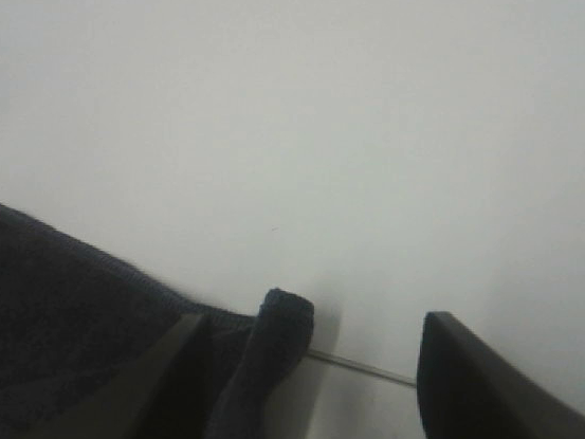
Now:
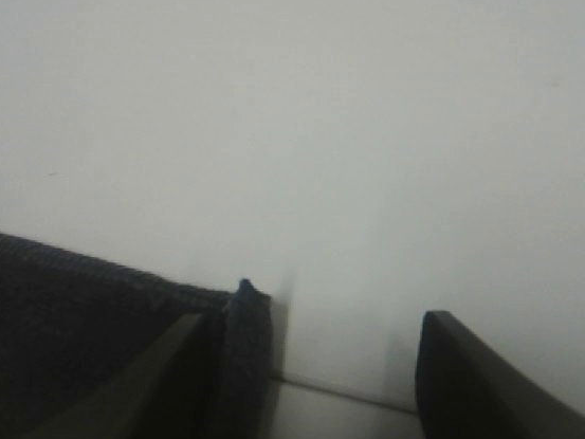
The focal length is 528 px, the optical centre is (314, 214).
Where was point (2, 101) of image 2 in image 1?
[235, 168]
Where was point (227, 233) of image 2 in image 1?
[429, 286]
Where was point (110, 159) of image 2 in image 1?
[326, 219]
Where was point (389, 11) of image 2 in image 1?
[547, 71]
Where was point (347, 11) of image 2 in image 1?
[507, 72]
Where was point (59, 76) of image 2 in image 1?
[274, 145]
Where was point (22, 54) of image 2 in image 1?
[241, 125]
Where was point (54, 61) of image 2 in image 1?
[267, 132]
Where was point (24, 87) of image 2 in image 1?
[249, 156]
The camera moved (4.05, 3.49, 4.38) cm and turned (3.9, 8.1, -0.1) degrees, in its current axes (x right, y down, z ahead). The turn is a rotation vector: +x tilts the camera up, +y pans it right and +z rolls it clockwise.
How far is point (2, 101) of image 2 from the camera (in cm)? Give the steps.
Same point in image 1: (235, 168)
Lens distortion: small
Without the rotation = (235, 168) rotated by (-3.9, -8.1, 0.1) degrees = (157, 203)
Shift in x = 157 - 2 = 155 px
Pixels from centre = 157 - 314 = -157 px
Depth = (focal length * move right - pixels from centre * move ahead) / shift = (528 * 4.05 - (-157) * 4.38) / 155 = (2138.4 - (-687.66)) / 155 = 2826.06 / 155 = 18.2 cm
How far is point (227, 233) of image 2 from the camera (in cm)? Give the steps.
Same point in image 1: (429, 286)
Lens distortion: small
Without the rotation = (429, 286) rotated by (-3.9, -8.1, 0.1) degrees = (353, 321)
Shift in x = 353 - 227 = 126 px
Pixels from centre = 353 - 314 = 39 px
Depth = (focal length * move right - pixels from centre * move ahead) / shift = (528 * 4.05 - 39 * 4.38) / 126 = (2138.4 - 170.82) / 126 = 1967.58 / 126 = 15.6 cm
